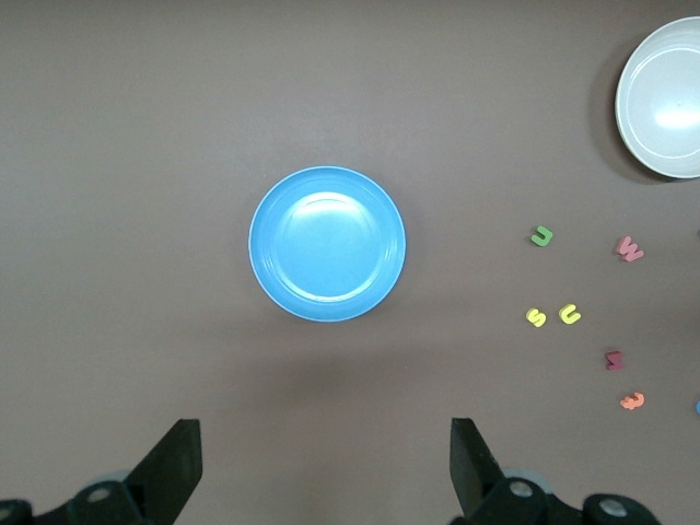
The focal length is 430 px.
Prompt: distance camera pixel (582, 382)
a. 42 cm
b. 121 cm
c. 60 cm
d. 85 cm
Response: c.

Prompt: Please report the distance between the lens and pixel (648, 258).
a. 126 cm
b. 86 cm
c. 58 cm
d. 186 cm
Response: c.

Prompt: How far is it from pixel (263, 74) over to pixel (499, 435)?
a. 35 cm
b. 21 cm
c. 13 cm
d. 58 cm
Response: d.

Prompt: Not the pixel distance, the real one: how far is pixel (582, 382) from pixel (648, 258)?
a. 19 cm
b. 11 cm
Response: a.

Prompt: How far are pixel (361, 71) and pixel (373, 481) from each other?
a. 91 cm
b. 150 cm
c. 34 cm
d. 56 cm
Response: d.

